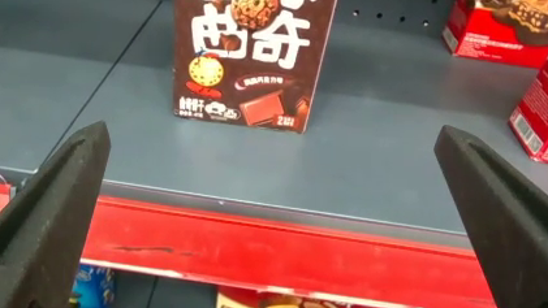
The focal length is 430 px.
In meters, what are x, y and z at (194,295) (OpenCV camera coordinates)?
(-0.121, 0.215, 0.643)

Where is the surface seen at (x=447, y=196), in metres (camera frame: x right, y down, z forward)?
(0.103, 0.026, 0.263)

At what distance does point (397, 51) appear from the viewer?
432 millimetres

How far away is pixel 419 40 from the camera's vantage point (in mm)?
464

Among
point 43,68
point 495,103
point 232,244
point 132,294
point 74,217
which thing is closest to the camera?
point 74,217

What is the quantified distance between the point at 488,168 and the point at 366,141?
0.625 ft

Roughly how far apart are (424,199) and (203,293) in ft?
1.553

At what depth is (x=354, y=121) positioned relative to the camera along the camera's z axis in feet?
1.031

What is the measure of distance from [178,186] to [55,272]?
0.501 feet

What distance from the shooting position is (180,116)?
0.937 ft

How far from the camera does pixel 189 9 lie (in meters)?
0.244

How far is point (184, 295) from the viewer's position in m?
0.640

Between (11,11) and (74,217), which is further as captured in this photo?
(11,11)

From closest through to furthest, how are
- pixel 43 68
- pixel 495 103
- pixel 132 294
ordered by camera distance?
pixel 43 68 → pixel 495 103 → pixel 132 294

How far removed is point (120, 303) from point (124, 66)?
41.9cm

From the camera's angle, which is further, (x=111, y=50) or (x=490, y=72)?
(x=490, y=72)

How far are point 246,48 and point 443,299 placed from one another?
0.595ft

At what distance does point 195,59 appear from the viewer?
0.261 metres

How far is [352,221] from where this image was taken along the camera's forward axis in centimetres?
23.6

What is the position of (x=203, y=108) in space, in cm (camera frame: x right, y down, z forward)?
(-4.7, -3.0, 28.2)

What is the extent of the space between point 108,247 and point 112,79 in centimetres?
13.7

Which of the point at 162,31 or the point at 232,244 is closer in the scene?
the point at 232,244

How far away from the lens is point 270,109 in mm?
281
